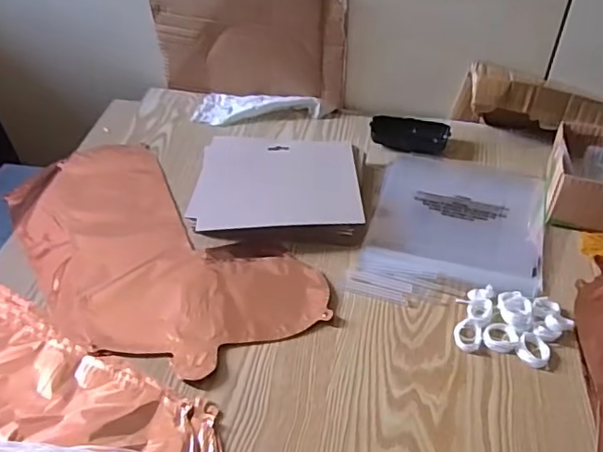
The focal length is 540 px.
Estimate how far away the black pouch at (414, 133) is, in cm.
77.0
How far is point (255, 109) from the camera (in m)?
0.79
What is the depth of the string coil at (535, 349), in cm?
53.7
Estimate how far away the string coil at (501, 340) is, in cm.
54.5
